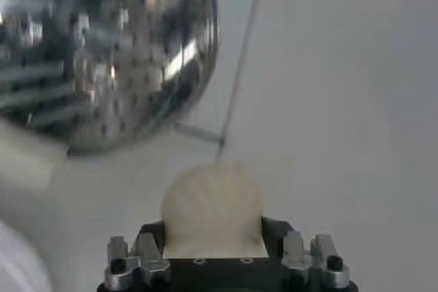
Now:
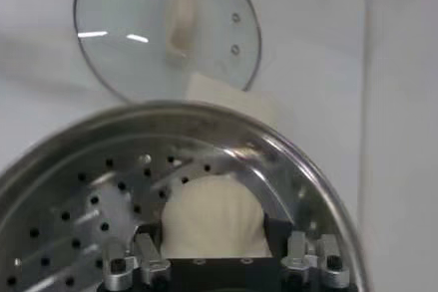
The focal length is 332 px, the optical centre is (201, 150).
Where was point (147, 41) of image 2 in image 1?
out of view
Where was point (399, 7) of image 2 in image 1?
out of view
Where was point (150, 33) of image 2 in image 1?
out of view
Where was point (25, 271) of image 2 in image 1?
out of view
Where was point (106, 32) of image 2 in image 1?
out of view
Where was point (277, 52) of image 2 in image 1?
out of view
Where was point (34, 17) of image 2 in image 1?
out of view
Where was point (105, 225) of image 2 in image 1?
out of view
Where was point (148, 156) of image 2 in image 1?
out of view
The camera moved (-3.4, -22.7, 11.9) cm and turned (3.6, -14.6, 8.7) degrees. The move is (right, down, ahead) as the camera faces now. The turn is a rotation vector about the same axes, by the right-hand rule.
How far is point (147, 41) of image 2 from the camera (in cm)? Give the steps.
Same point in image 1: out of view, so can't triangulate
Estimated depth ~ 47.0 cm
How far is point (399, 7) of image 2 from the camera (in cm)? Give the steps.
Same point in image 1: out of view, so can't triangulate
Estimated depth ~ 56.7 cm
